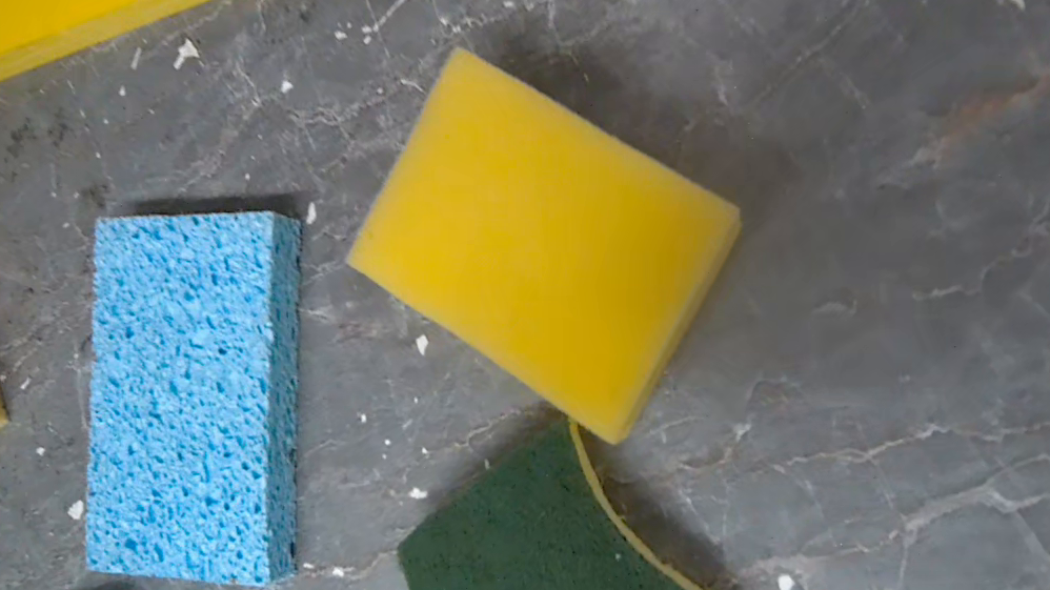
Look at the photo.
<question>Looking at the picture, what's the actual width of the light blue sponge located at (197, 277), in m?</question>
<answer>Best guess: 0.077 metres.</answer>
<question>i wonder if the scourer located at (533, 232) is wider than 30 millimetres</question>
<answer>Yes.</answer>
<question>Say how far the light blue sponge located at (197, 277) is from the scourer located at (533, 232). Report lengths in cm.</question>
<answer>Just about 12.9 centimetres.</answer>
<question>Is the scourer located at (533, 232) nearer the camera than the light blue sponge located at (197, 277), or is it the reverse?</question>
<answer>The scourer, I think.</answer>
